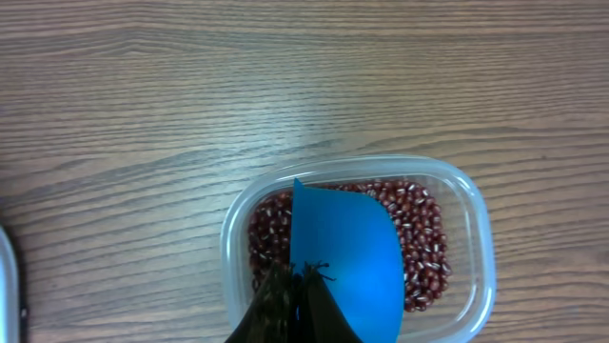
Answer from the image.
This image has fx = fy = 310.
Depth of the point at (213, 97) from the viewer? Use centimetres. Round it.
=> Roughly 24 centimetres
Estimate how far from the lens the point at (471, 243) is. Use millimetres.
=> Roughly 192 millimetres
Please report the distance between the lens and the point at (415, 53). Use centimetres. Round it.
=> Roughly 26 centimetres
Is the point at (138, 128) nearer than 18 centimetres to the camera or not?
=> No
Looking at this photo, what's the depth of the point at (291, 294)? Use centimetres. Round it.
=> Roughly 7 centimetres
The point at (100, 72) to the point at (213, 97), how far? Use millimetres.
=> Roughly 87 millimetres
